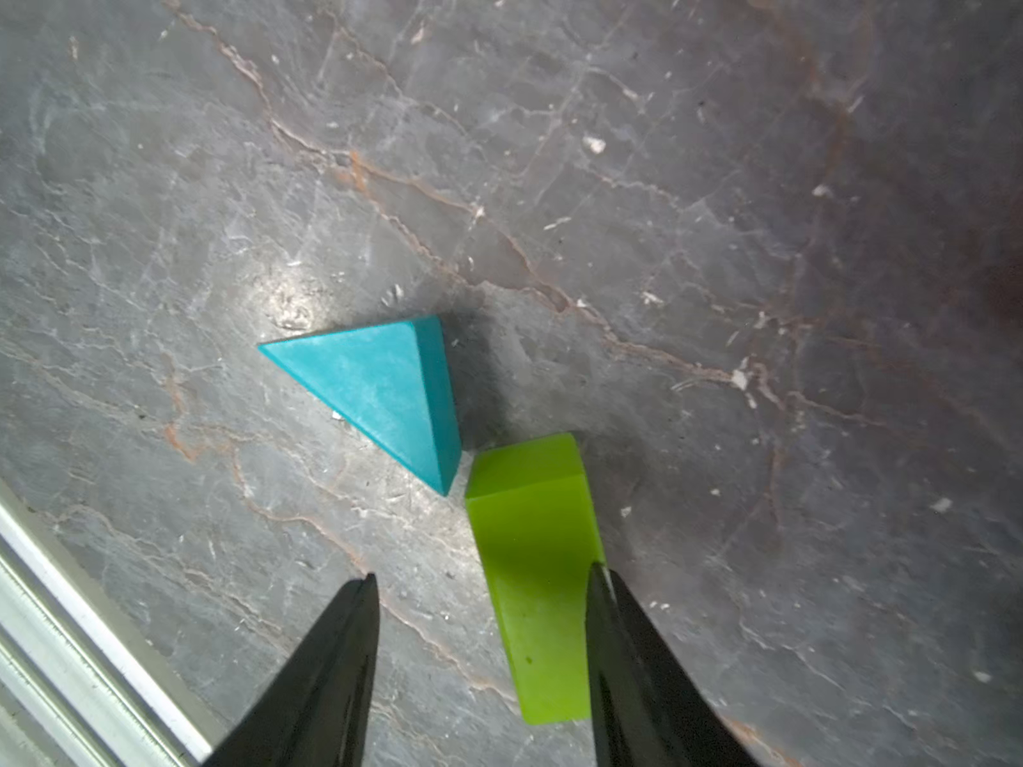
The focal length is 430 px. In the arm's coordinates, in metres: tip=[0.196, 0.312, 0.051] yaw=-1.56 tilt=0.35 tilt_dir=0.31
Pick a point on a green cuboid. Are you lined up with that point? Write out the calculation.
Green cuboid: pixel (534, 571)
Spot straight below the gripper: (494, 589)
Offset right in the picture ≈ 0.009 m
Offset up in the picture ≈ 0.005 m
Picture right, in the arm's axes = (cos(yaw), sin(yaw)) = (cos(-1.56), sin(-1.56)) = (0.011, -1.000)
Picture up, in the arm's axes = (-sin(yaw), cos(yaw)) = (1.000, 0.011)
Move = offset right × picture right + offset up × picture up = 0.009 × (0.011, -1.000) + 0.005 × (1.000, 0.011) = (0.005, -0.009) m
Goal = tip + move = (0.196, 0.312) + (0.005, -0.009) = (0.201, 0.303) m
Length of the move = √(0.005² + (-0.009)²) = 0.010 m
Lined up (within 0.02 m)? 0.010 < 0.02, so yes
